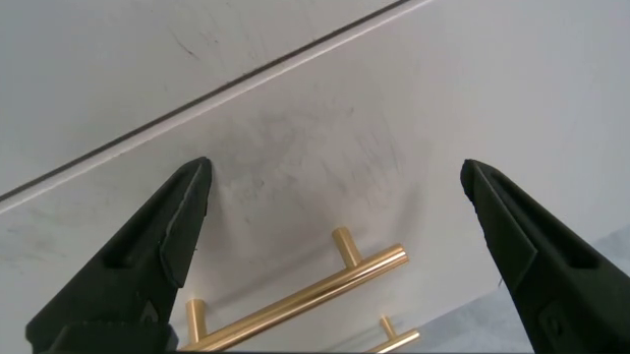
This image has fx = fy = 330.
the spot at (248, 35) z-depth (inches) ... 5.1
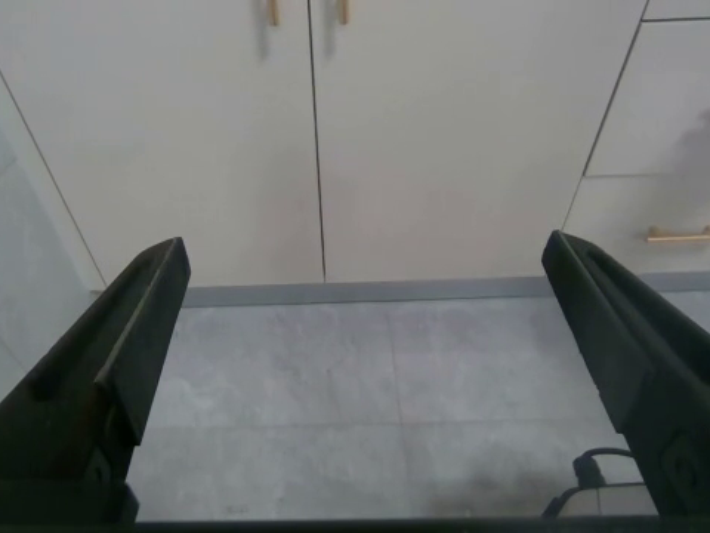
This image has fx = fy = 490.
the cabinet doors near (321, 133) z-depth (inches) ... 28.1
